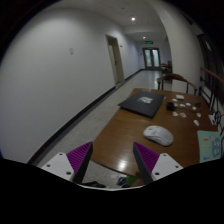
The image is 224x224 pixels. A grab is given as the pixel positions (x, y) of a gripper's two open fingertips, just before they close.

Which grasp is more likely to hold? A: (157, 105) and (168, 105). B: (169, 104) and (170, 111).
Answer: B

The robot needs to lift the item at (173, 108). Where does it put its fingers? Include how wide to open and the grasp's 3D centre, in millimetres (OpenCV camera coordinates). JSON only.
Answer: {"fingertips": [[163, 106], [174, 107]], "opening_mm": 75, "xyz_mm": [344, -29, 443]}

